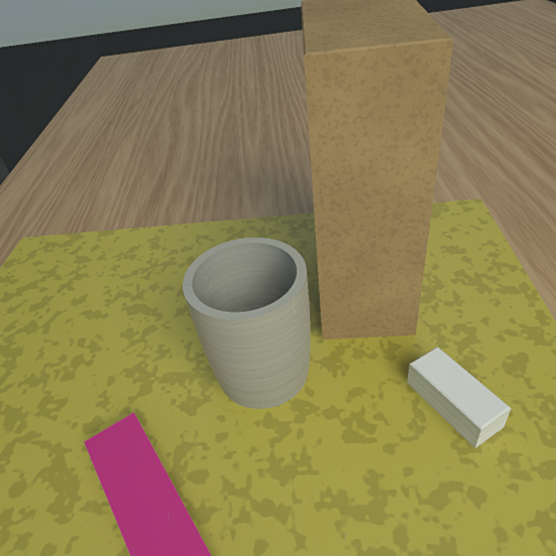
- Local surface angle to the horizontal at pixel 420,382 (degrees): 90
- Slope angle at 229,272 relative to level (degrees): 90
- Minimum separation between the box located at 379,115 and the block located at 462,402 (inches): 1
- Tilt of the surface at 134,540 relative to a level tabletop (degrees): 0
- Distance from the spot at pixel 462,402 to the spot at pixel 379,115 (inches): 6
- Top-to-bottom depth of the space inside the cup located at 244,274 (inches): 3
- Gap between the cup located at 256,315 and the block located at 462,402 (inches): 2
